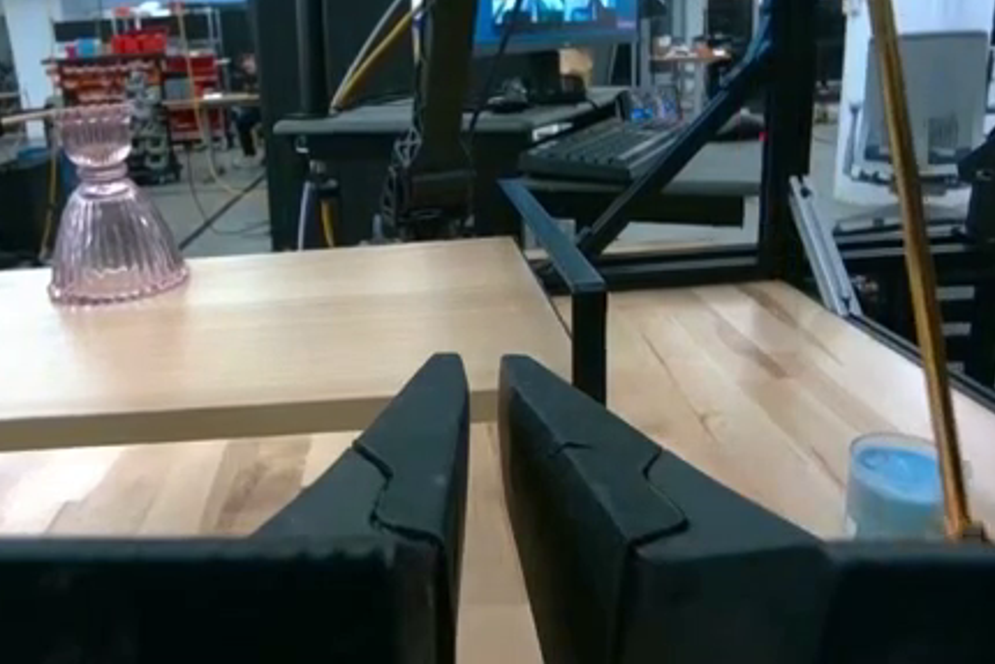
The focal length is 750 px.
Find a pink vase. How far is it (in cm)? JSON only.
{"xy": [116, 257], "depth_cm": 37.0}
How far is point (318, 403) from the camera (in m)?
0.255
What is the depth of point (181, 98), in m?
4.301
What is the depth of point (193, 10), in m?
4.214
